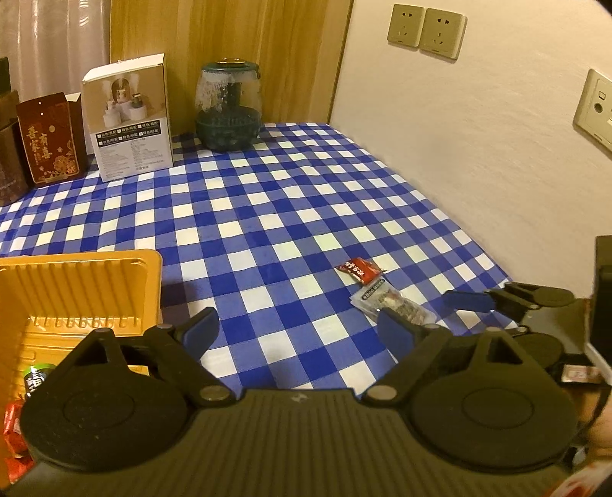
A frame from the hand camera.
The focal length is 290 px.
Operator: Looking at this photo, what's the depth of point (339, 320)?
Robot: roughly 10.8 inches
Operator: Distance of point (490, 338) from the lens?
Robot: roughly 3.0 inches
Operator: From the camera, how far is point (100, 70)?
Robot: roughly 12.2 inches
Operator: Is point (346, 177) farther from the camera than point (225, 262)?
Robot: yep
